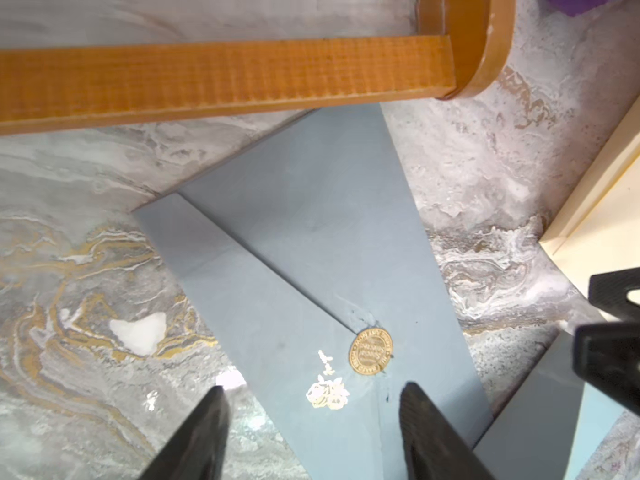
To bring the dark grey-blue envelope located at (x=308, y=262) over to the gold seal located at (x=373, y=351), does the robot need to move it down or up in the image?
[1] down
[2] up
[1]
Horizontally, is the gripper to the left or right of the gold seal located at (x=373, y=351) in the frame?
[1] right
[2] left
[2]
